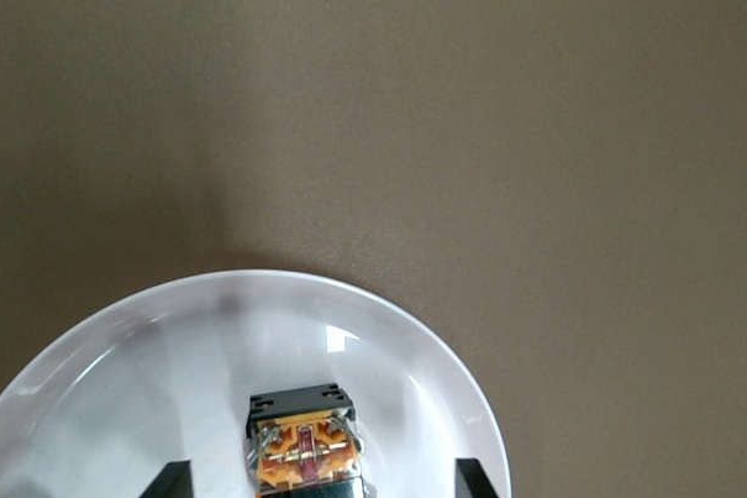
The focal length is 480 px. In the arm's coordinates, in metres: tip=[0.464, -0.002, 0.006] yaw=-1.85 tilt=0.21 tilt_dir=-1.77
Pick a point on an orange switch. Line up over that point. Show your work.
Orange switch: pixel (305, 454)
Where the gripper would land: (323, 472)
Offset right in the picture: about -0.007 m
Offset up in the picture: about 0.014 m
Picture right, in the arm's axes = (cos(yaw), sin(yaw)) = (cos(-1.85), sin(-1.85)) = (-0.276, -0.961)
Picture up, in the arm's axes = (-sin(yaw), cos(yaw)) = (0.961, -0.276)
Move = offset right * picture right + offset up * picture up = -0.007 * (-0.276, -0.961) + 0.014 * (0.961, -0.276) = (0.015, 0.003) m
Target = tip + move = (0.464, -0.002) + (0.015, 0.003) = (0.479, 0.001) m
Length of the move = sqrt(0.015^2 + 0.003^2) = 0.015 m
Lined up before moving (within 0.02 m)? 0.015 < 0.02, so yes
